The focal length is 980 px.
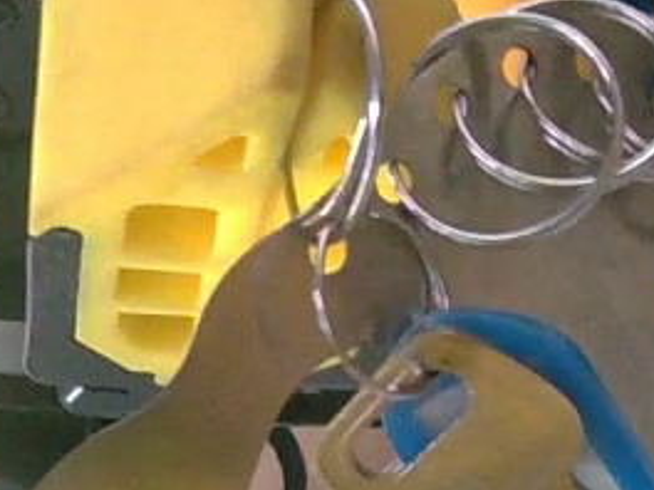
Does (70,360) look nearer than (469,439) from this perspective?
No

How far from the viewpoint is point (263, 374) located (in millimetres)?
96

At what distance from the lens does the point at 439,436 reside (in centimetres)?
9.5

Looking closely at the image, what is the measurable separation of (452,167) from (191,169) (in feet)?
0.085

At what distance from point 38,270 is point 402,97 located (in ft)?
0.154

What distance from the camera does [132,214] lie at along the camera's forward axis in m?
0.107

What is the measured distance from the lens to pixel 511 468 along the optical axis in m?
0.094

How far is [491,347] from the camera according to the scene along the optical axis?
3.73 inches

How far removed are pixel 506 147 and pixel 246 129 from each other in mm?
26

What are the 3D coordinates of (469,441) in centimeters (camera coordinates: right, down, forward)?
(1.4, 1.9, 9.4)

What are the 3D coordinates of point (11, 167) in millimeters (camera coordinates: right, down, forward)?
(-51, -12, 161)

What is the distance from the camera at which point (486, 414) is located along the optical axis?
95 millimetres

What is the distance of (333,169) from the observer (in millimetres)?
99

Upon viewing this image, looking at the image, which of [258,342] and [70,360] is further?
[70,360]

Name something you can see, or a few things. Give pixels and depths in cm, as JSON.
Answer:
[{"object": "keys", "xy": [466, 461], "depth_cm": 9.4}]

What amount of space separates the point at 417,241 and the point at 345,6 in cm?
2.3

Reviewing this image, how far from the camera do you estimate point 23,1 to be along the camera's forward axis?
16.5cm
